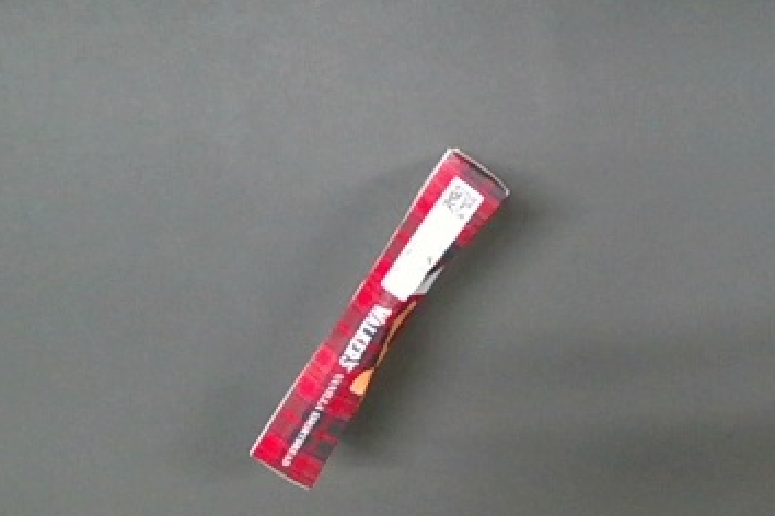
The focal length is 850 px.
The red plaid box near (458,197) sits 46.7 cm from the camera.
